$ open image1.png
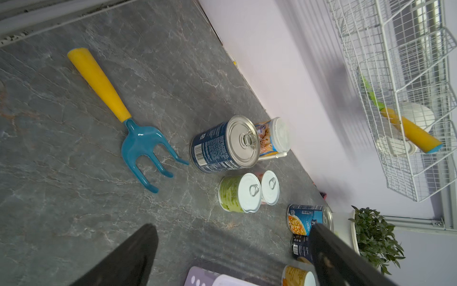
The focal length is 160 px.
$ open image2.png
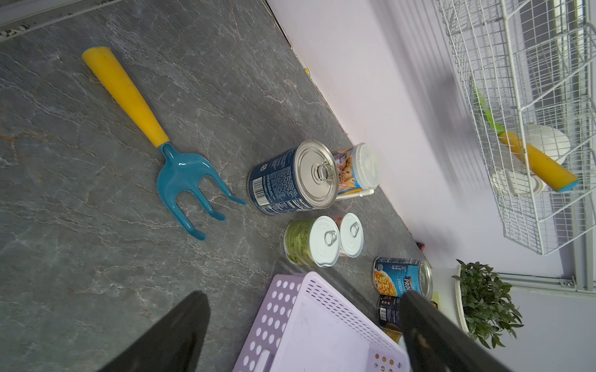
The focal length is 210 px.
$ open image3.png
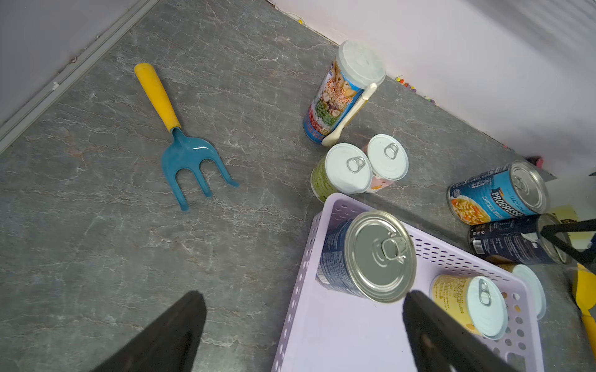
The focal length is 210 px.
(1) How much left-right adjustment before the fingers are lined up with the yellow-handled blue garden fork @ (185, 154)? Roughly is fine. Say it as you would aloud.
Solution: Left: sixteen centimetres
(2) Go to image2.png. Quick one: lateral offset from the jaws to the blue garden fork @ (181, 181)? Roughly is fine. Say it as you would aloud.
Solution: Left: fourteen centimetres
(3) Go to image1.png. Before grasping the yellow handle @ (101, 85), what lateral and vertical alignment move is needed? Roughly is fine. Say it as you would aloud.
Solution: Left: eighteen centimetres, up: five centimetres
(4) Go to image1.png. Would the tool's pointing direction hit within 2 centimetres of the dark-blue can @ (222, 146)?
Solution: No
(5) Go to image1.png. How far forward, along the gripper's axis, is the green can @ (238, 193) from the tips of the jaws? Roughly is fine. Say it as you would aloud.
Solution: Seventeen centimetres
